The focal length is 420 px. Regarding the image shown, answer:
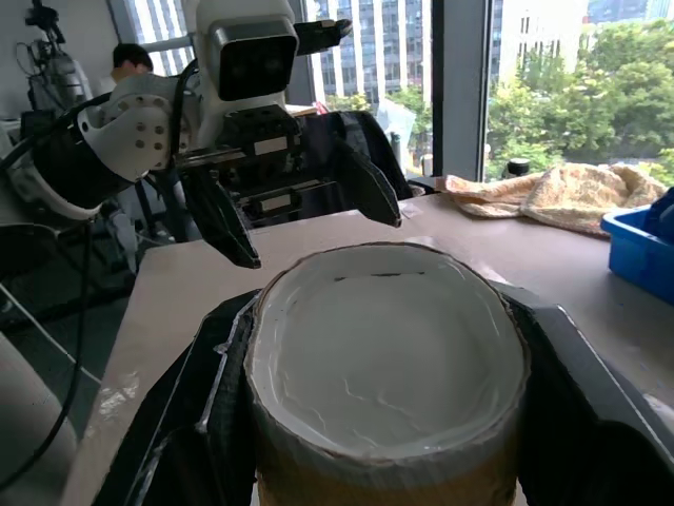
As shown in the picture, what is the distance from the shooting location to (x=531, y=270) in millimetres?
445

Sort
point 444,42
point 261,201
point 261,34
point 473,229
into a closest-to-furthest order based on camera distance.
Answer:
point 261,34, point 261,201, point 473,229, point 444,42

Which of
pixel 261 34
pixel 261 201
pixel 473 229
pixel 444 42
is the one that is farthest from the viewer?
pixel 444 42

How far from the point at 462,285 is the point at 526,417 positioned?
24 mm

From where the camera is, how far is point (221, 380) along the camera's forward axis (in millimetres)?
62

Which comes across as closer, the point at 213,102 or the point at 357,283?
the point at 357,283

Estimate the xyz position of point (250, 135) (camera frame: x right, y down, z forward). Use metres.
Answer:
(-0.044, -0.064, 0.226)

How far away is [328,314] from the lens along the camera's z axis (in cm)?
7.9

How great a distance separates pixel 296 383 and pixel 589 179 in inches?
24.10

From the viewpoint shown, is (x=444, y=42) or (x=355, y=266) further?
(x=444, y=42)

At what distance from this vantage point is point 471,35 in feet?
3.31

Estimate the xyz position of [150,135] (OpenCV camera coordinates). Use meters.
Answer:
(-0.124, -0.081, 0.282)

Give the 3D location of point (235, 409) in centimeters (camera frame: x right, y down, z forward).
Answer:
(-1.5, 2.4, 6.4)

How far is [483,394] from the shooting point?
6.4 centimetres

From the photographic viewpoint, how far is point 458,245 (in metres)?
0.52

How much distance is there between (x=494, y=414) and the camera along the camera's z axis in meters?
0.06

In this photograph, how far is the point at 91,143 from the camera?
27.9cm

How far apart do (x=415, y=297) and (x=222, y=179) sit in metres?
0.17

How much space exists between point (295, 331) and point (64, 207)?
0.30m

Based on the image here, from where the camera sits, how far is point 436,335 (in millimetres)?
74

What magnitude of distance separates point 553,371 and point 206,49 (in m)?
0.20

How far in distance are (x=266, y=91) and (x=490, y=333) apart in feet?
0.64

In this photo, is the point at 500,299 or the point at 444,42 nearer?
the point at 500,299
